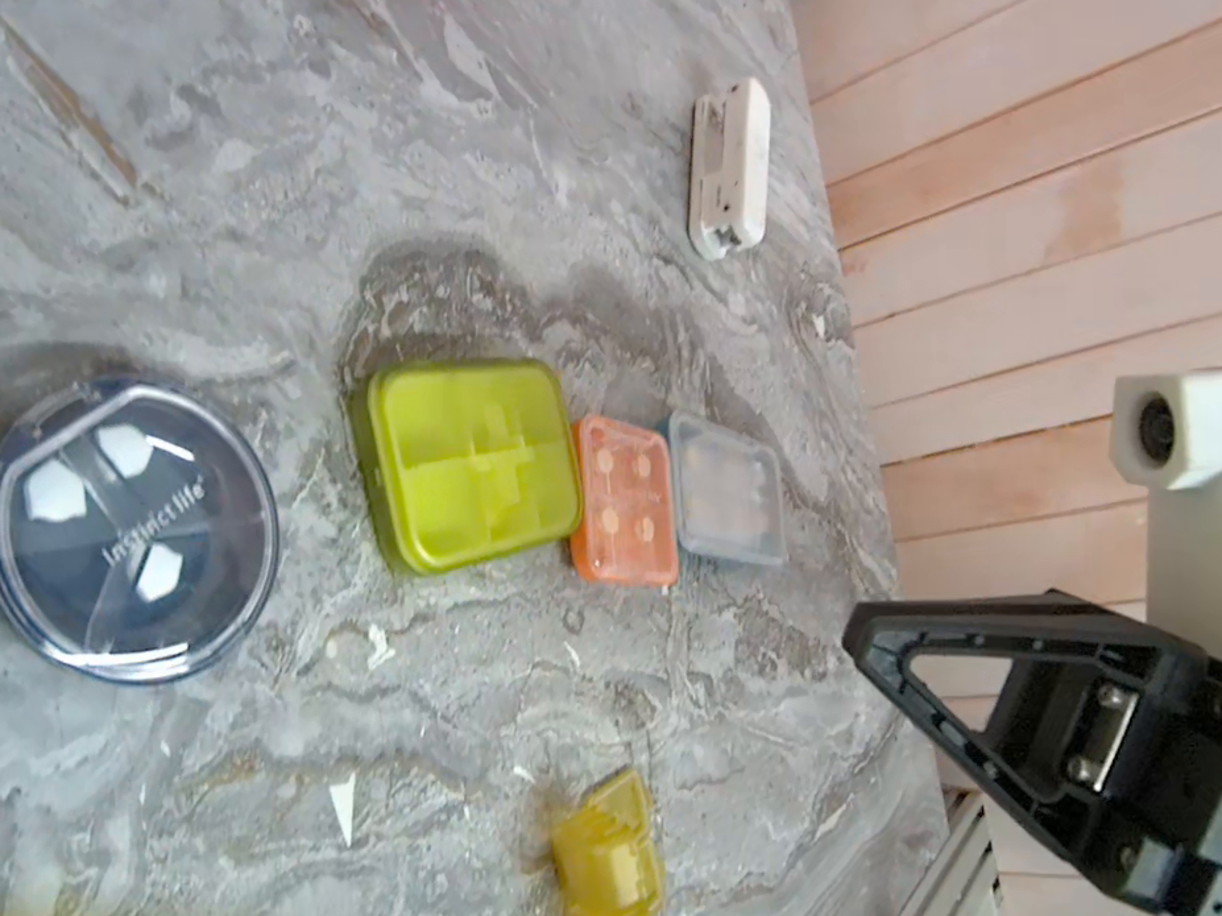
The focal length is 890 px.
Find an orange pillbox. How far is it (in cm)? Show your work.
Pixel: (622, 541)
Edge pixels: (624, 423), (624, 584)
Apparent span = 584 − 423 = 161 px
Real span ≈ 6.8 cm
Depth = focal length × real span / apparent span = 890 × 6.8 / 161 = 37.6 cm
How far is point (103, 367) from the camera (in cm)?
24.5
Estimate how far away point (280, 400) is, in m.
0.286
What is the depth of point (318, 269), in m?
0.305
